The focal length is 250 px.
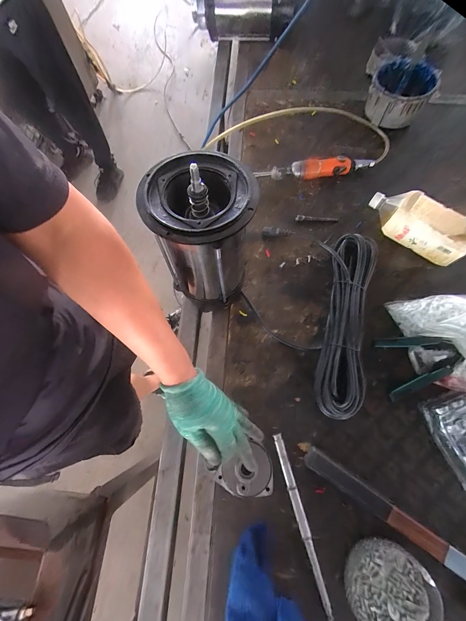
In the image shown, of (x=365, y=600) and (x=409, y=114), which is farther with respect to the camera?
(x=409, y=114)

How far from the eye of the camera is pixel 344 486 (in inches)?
16.35

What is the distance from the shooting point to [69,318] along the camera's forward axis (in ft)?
1.175

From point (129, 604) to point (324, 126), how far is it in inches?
70.77

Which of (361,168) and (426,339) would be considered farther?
(361,168)

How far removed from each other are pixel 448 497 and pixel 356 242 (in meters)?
0.471

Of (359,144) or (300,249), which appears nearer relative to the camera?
(300,249)

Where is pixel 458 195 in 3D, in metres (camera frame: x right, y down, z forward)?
(0.575, -0.294, 0.645)

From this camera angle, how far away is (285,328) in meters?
0.512

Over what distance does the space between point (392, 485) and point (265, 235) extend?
527 mm

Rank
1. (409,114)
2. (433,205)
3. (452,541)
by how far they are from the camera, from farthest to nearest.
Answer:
(409,114)
(433,205)
(452,541)

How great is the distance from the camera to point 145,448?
118.1 centimetres

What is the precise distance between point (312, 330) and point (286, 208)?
28.7cm

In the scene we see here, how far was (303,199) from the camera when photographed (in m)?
0.627

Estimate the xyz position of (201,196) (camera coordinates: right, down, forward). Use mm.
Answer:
(-38, -136, 304)

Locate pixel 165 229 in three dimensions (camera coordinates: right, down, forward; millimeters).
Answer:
(-76, -91, 284)

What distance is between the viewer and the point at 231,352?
501 millimetres

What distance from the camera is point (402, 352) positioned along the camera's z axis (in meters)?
0.496

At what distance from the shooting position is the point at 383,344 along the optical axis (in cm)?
48.6

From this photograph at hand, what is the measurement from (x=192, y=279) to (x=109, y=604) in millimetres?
1385

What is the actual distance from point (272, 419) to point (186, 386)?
203 millimetres

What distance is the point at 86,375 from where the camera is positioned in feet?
1.269

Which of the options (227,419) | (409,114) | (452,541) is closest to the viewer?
(227,419)
